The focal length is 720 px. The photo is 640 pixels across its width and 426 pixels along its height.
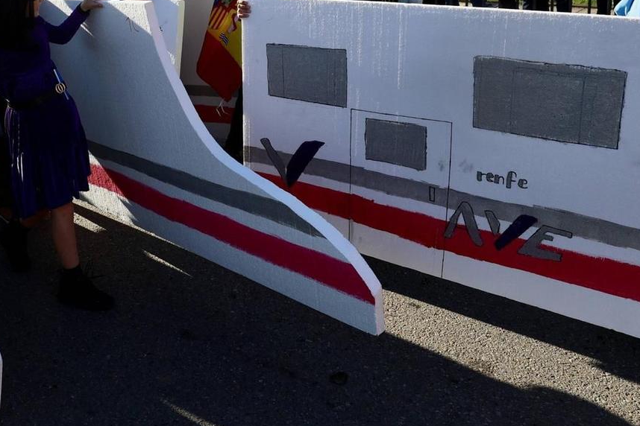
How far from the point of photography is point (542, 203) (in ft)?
10.7

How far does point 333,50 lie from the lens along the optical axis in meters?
3.53

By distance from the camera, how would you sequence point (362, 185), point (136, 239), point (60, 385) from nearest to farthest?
point (60, 385) → point (362, 185) → point (136, 239)

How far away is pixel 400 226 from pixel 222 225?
86 centimetres

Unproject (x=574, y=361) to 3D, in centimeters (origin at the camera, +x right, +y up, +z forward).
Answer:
(101, -58, 333)

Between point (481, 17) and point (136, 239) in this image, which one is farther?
point (136, 239)

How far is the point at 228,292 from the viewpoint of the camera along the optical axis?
12.4 ft

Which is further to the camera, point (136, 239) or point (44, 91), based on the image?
point (136, 239)

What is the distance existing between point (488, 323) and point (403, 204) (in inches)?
25.4

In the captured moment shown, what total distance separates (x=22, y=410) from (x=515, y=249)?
219cm

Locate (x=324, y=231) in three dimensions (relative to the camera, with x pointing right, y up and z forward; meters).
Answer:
(0.01, -0.07, 3.07)

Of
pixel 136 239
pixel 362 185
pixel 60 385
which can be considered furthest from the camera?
pixel 136 239

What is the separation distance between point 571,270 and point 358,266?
932 millimetres

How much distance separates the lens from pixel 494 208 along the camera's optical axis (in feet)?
11.1

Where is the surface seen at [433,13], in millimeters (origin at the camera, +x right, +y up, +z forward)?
(484, 873, 3162)

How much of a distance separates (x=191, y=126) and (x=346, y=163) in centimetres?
82

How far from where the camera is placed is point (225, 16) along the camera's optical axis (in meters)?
4.62

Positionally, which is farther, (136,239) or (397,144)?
(136,239)

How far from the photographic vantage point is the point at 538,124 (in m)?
3.14

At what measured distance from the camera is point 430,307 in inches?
146

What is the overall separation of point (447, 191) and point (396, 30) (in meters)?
0.77

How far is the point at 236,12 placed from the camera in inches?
161

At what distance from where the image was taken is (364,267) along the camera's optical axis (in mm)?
3003
